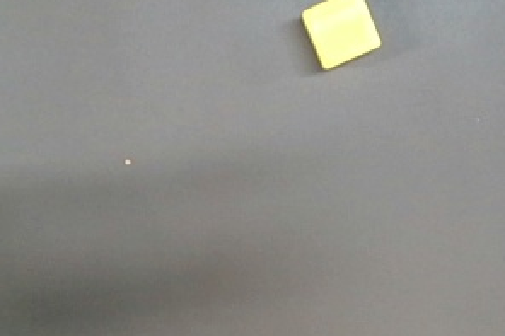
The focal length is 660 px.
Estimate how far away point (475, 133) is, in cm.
58.9
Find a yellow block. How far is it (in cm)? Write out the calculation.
Position in the image: (340, 24)
Edge pixels: (312, 41), (371, 16)
Size in the image = sqrt((371 - 312)**2 + (41 - 16)**2) = 64 px
Actual size ~ 5.1 cm
Depth = focal length * actual size / size in the image = 660 * 5.1 / 64 = 52.6 cm
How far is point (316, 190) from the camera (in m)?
0.597
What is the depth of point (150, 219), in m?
0.600
